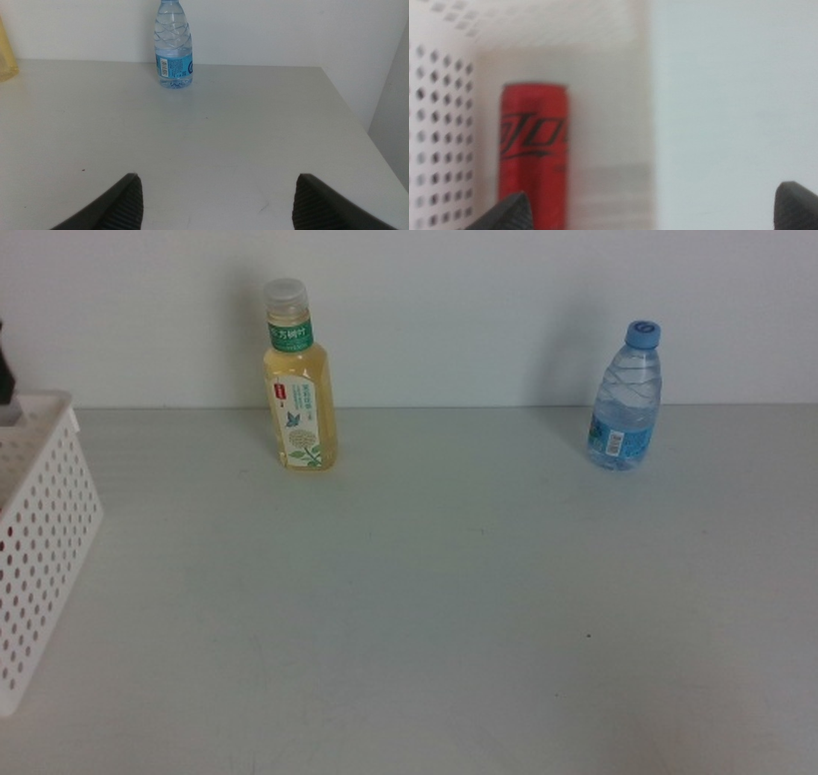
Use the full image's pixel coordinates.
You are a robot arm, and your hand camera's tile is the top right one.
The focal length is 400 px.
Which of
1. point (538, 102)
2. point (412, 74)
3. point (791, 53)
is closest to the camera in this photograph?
point (412, 74)

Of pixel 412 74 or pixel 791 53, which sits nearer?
pixel 412 74

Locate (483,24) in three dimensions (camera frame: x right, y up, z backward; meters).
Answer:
(-0.100, 0.071, -0.321)

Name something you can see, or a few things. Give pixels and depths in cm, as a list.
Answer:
- red can [534,169]: 31.4 cm

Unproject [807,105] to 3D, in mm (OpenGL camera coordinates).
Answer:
(173, 8, -343)

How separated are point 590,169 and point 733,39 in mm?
179

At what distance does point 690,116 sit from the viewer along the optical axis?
361 millimetres

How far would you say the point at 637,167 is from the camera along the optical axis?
0.360 meters

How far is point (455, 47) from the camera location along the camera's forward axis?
13.28 inches

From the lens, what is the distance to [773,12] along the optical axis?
35.9cm

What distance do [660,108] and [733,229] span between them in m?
0.125

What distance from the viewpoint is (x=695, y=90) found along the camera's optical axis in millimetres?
363

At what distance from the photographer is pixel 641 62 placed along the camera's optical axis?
373 mm

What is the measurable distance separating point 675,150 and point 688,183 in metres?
0.032

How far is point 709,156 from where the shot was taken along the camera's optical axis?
1.159ft

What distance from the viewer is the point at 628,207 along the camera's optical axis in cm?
35.8

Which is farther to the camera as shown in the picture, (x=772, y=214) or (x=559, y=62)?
(x=559, y=62)

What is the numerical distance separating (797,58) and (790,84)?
1.00 inches
